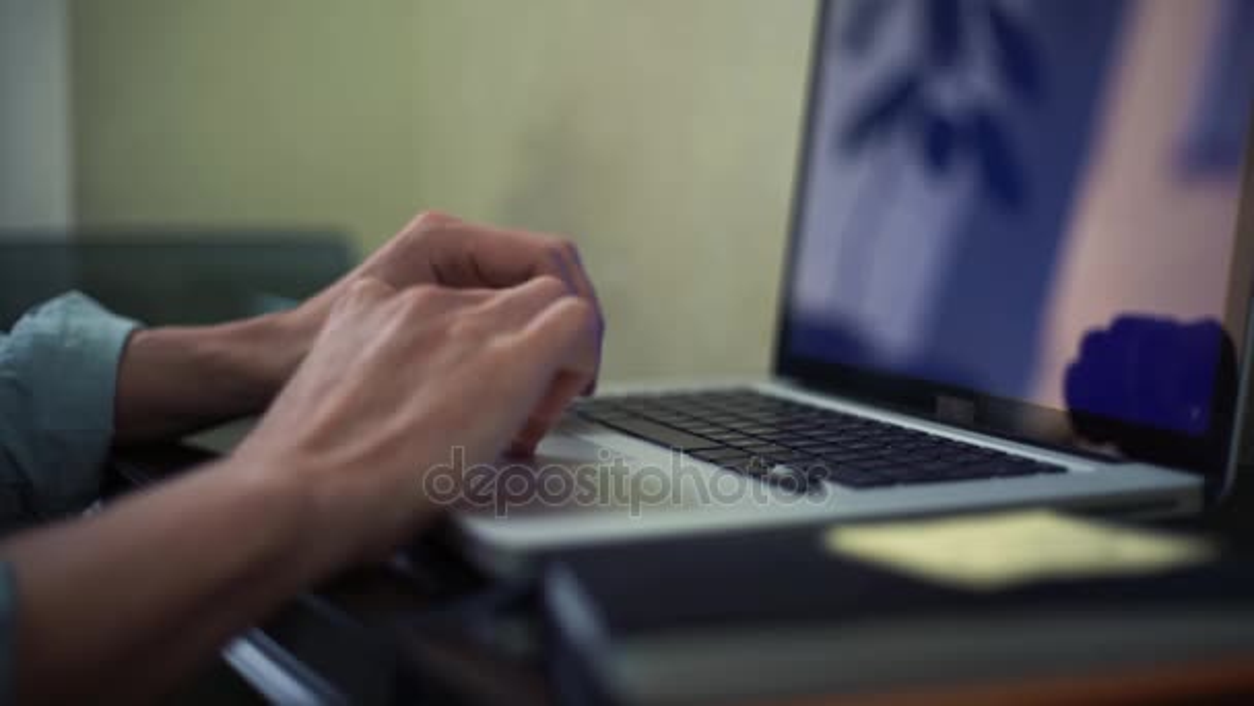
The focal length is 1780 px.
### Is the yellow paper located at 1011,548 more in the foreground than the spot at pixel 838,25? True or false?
True

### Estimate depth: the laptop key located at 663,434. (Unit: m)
0.649

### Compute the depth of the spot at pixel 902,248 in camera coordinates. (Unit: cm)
72.6

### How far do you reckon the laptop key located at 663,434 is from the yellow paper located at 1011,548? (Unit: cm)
21.1

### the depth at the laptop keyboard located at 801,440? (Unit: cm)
63.0

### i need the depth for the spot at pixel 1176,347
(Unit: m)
0.594

